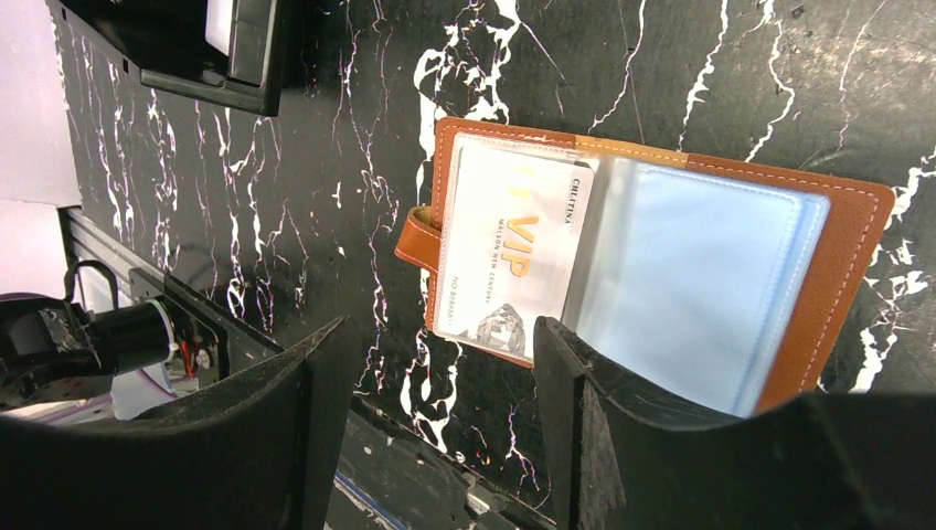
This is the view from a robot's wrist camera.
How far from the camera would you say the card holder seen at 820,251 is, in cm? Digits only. 14.7
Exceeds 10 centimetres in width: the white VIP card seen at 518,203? Nope.
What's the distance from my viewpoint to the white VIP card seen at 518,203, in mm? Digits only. 192
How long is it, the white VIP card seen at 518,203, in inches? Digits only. 3.4
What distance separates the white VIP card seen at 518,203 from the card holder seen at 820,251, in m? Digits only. 0.102
